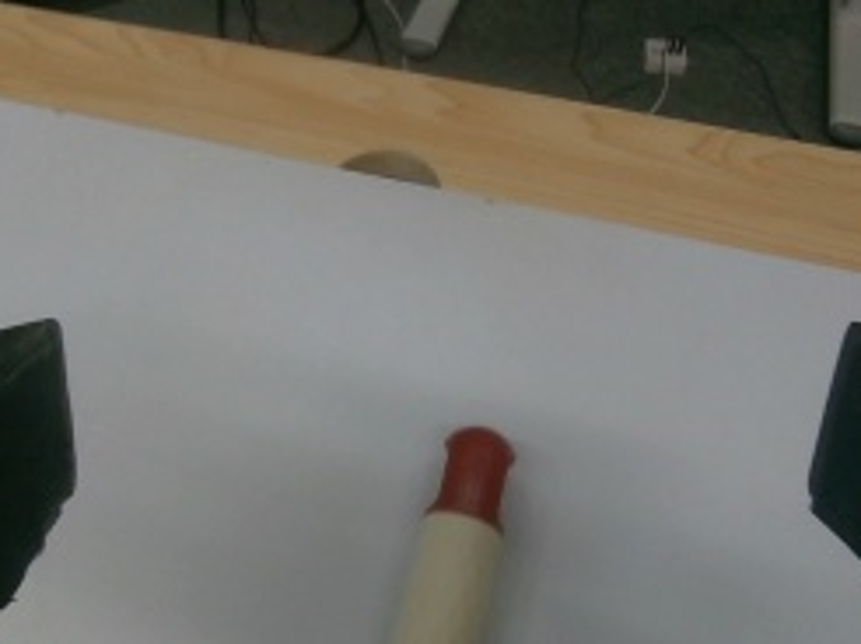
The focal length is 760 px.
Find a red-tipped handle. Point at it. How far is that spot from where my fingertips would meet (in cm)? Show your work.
Where the fingertips would meet: pixel (422, 366), depth ≈ 11.2 cm
Red-tipped handle: pixel (453, 579), depth ≈ 20.4 cm
Ahead = object depth − fingertip depth = 20.4 − 11.2 = 9.2 cm
Right of the fingertips ≈ 1.6 cm
Down from the fingertips ≈ 6.4 cm
Distance = √(ahead² + right² + down²) = √(9.2² + 1.6² + 6.4²) = 11.3 cm
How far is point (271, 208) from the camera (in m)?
0.311
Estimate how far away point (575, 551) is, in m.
0.226
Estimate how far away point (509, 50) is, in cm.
142.6
